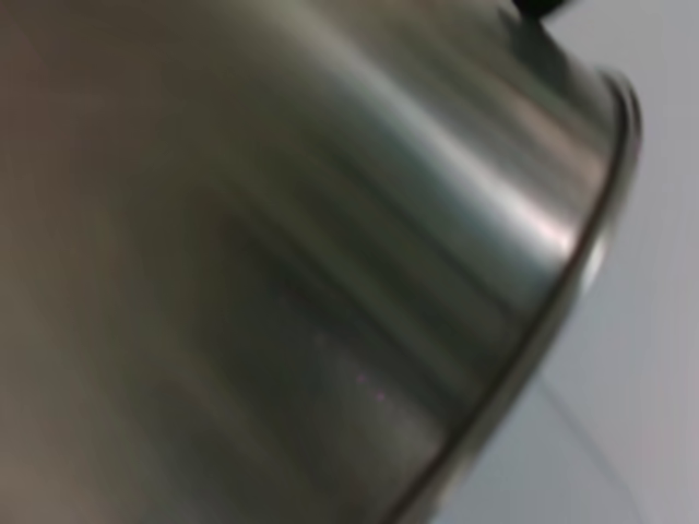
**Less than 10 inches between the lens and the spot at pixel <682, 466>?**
no

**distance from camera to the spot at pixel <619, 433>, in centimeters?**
~70.4 centimeters

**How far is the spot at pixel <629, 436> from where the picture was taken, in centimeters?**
~69.6 centimeters

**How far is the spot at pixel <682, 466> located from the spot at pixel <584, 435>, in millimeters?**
~102 millimeters

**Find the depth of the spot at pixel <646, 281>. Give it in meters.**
~0.725 meters

